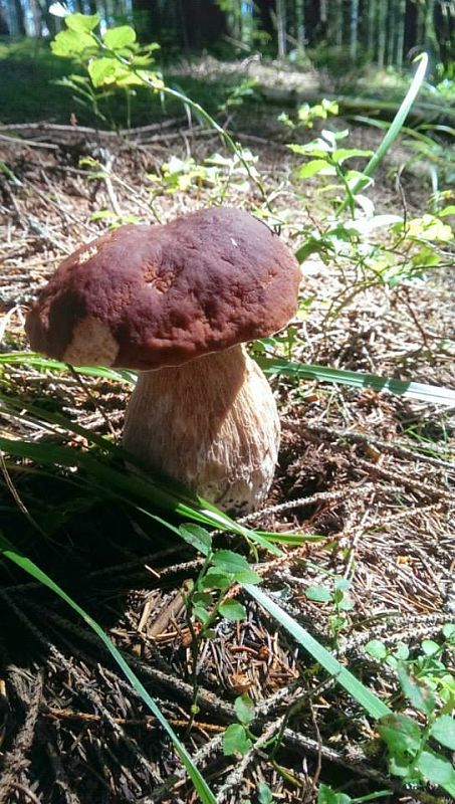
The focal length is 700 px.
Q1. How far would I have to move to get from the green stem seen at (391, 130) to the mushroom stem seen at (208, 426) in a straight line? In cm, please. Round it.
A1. roughly 21 cm

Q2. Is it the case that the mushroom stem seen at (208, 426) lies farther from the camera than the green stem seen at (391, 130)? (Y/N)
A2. N

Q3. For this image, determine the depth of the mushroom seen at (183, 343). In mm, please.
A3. roughly 268 mm

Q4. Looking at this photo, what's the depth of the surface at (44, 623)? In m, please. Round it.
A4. roughly 0.29 m

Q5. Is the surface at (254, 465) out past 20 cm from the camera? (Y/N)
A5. Y

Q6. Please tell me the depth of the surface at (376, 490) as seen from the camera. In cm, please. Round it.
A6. roughly 35 cm

